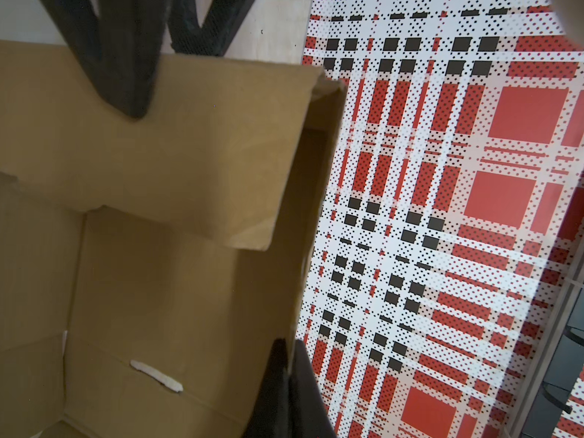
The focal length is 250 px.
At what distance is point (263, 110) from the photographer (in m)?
0.069

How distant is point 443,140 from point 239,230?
0.442 metres

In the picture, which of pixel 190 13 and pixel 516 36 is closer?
pixel 190 13

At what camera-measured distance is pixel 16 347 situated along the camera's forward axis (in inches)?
5.34

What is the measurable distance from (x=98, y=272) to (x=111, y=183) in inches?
3.98

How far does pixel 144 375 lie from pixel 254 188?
0.483ft

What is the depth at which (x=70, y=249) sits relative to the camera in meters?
0.149

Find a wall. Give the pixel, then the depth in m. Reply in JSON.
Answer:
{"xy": [191, 304], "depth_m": 0.138}

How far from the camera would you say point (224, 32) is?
0.280 feet

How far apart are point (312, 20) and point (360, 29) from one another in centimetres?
9.1

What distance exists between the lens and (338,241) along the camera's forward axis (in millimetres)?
492

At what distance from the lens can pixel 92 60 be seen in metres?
0.068

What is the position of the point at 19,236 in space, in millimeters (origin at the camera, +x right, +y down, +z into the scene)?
(-144, 9, 125)

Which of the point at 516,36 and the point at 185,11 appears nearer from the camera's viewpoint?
the point at 185,11

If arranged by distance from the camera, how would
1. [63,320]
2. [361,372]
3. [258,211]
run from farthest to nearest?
[361,372], [63,320], [258,211]

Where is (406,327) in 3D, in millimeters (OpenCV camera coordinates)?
(202, 180, 457)

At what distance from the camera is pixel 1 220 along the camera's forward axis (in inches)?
4.63

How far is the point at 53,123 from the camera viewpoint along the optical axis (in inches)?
3.50
